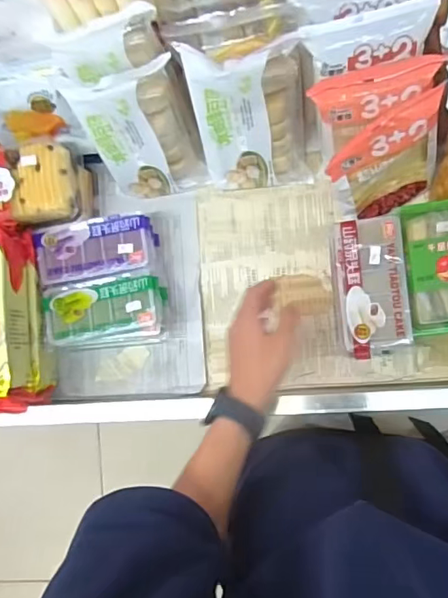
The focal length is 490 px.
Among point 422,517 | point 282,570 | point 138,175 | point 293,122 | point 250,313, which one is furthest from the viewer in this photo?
point 138,175

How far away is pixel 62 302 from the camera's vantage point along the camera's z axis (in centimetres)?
66.2

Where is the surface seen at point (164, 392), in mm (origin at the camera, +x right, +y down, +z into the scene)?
(-85, 134, 686)

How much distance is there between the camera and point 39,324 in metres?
0.67

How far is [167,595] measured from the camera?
0.29 m

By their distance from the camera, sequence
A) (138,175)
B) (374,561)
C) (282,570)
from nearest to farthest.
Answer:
(374,561), (282,570), (138,175)

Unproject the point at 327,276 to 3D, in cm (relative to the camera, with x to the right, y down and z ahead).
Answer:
(14.0, -2.9, 66.4)

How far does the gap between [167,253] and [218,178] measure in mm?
128

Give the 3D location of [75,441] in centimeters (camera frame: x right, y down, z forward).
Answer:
(-61.2, 58.8, 197.3)

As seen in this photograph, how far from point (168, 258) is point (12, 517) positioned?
1.60m

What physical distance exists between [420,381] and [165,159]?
445 millimetres

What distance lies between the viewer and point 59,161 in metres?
0.67

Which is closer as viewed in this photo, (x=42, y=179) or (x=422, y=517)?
(x=422, y=517)

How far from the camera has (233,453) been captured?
46.5cm

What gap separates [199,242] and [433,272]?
0.31 metres

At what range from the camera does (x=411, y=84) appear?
0.52m

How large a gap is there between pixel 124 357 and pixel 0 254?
21.3 centimetres

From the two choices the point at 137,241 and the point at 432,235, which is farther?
the point at 137,241

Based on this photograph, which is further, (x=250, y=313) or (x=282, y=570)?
(x=250, y=313)

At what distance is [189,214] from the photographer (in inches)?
28.05

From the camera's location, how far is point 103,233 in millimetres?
666

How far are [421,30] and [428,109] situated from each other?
87mm

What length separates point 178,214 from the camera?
28.11 inches
